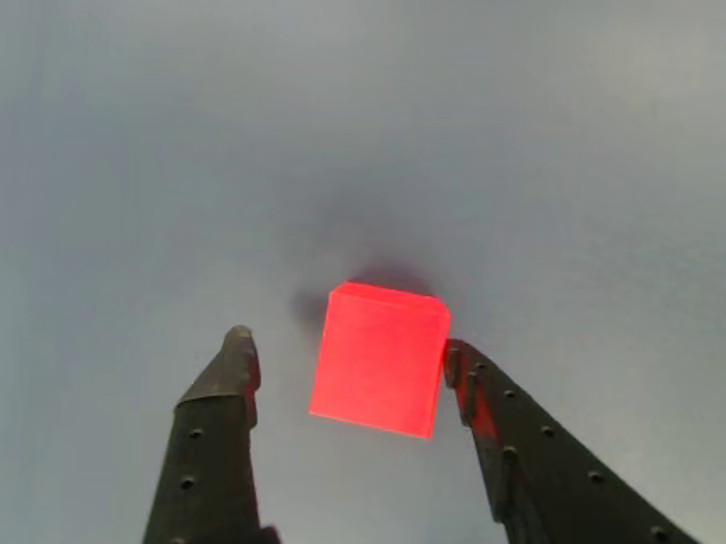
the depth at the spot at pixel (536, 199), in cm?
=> 14.7 cm
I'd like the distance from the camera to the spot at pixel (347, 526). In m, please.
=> 0.161 m
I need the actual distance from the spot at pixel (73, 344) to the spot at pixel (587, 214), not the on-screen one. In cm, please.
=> 19.3 cm
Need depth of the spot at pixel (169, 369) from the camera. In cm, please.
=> 15.8 cm
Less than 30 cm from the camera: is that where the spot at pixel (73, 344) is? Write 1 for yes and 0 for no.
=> 1
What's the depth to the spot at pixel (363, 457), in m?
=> 0.158 m
